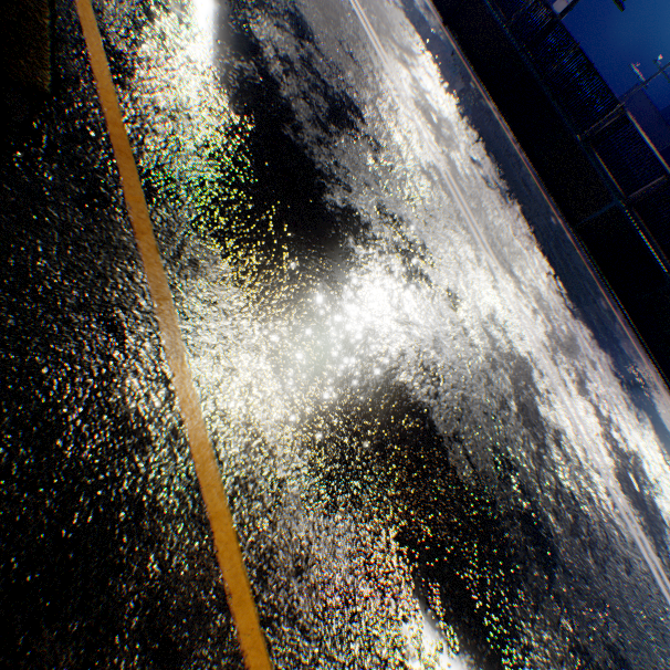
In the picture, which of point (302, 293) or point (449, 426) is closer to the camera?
point (302, 293)

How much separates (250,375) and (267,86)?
401cm

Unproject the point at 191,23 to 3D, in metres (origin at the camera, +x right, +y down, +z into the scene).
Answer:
(-1.72, -3.74, 4.25)

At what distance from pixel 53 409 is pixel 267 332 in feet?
4.91

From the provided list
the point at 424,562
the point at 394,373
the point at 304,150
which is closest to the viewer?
the point at 424,562

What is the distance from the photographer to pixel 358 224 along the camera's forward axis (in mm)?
4505

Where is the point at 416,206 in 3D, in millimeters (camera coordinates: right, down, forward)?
(1314, -2075, 5655)

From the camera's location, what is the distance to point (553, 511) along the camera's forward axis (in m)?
4.34

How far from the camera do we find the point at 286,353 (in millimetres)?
3073

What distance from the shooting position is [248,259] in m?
3.26

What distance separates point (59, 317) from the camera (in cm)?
222

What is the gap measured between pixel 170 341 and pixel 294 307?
1.15 metres

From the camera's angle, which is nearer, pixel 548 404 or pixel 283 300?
pixel 283 300

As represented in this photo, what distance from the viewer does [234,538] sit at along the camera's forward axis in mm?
2267

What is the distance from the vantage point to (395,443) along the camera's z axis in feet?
11.0

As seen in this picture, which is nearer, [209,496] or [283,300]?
[209,496]

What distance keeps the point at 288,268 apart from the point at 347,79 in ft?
15.5

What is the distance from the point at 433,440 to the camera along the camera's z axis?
12.0 feet

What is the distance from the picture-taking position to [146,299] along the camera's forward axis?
2.58 meters

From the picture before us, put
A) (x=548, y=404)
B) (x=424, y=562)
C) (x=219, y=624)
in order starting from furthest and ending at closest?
(x=548, y=404), (x=424, y=562), (x=219, y=624)

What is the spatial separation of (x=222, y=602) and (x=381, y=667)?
49.9 inches

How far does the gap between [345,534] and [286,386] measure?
1.21 meters

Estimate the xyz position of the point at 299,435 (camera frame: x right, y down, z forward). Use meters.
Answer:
(-0.28, 0.79, 2.82)
